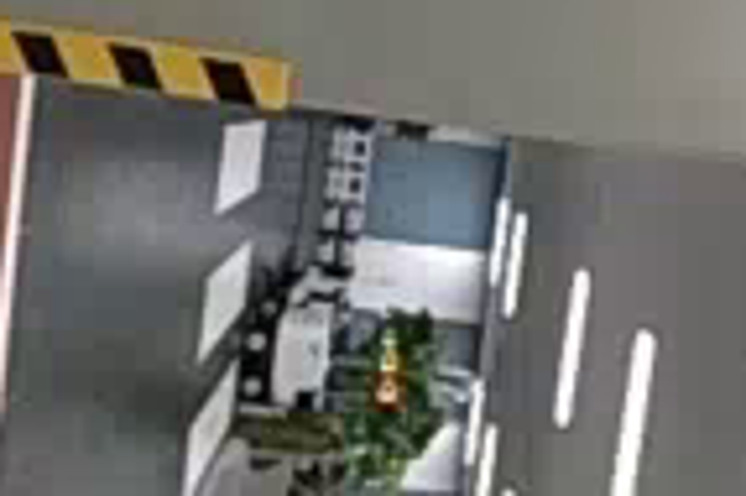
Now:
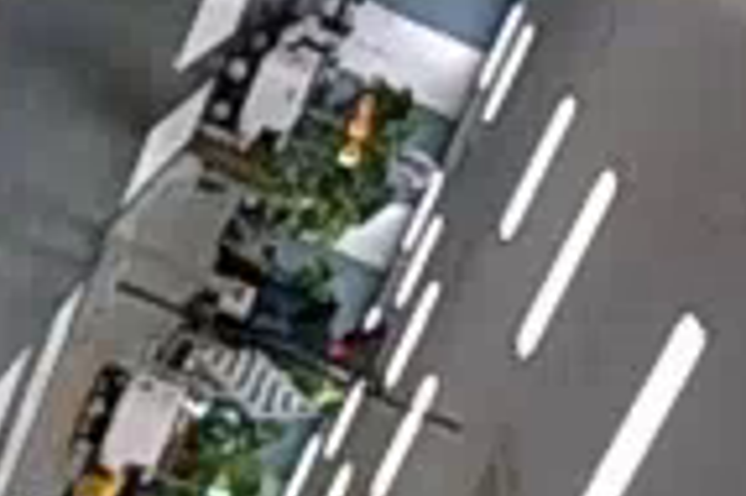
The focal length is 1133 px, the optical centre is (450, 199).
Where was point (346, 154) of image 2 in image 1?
[384, 391]
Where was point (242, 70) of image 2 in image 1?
[262, 341]
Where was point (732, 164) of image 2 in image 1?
out of view
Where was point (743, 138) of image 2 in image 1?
out of view
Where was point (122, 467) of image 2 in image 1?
out of view
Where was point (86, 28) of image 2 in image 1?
[104, 351]
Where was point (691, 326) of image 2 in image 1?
out of view
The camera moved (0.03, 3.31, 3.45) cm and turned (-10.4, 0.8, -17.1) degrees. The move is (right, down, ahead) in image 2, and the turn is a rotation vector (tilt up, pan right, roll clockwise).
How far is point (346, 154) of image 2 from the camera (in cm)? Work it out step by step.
Match in image 1: (384, 391)
Lens distortion: small
Corrected for the turn = (384, 391) rotated by (10.4, -0.8, 17.1) degrees = (347, 157)
Disparity in y = 157 − 154 = 3 px, too small to triangulate
Depth by eye ≈ 980.1 cm
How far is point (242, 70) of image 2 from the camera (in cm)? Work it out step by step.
Match in image 1: (262, 341)
Lens distortion: small
Corrected for the turn = (262, 341) rotated by (10.4, -0.8, 17.1) degrees = (243, 74)
Disparity in y = 74 − 70 = 4 px, too small to triangulate
Depth by eye ≈ 952.3 cm
